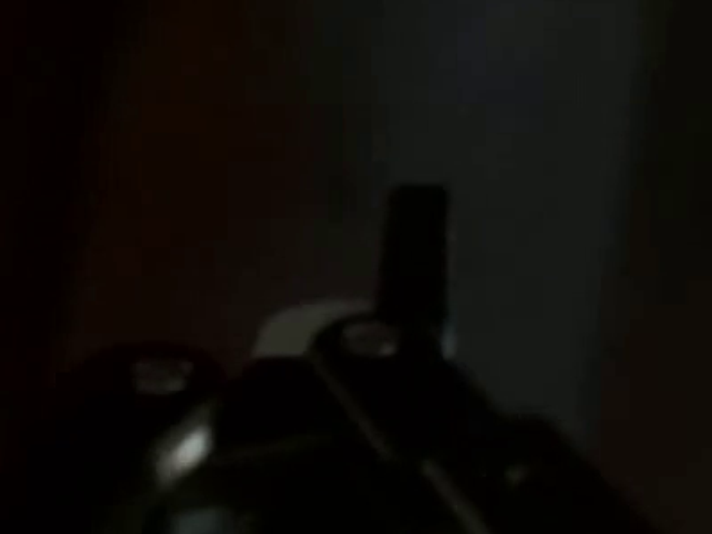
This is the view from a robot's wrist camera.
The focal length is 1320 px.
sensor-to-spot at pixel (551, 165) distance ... 18 cm
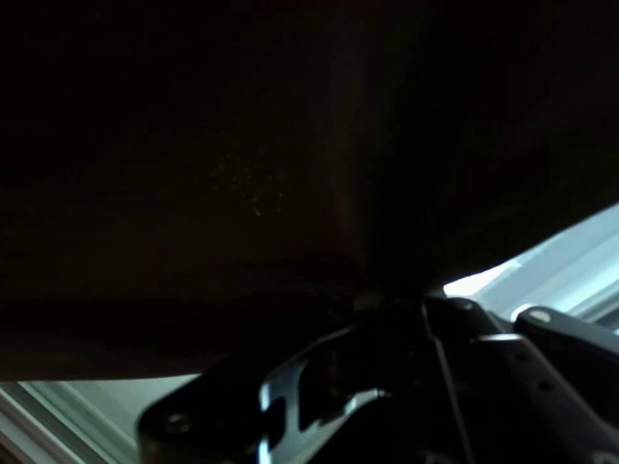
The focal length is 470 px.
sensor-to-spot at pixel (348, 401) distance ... 12 cm
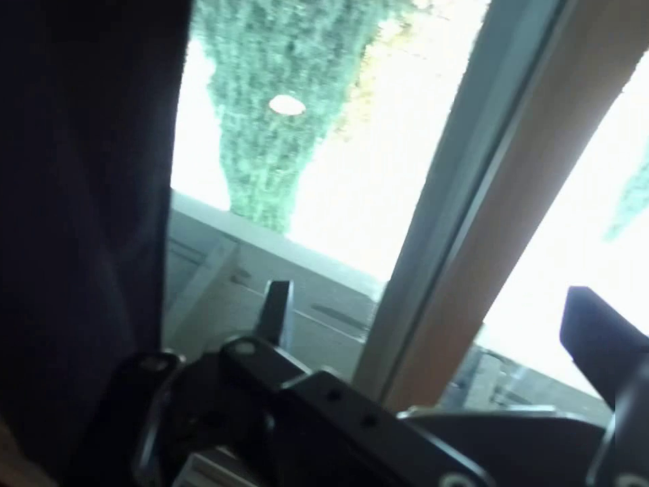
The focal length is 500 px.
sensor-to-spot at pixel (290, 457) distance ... 10 cm
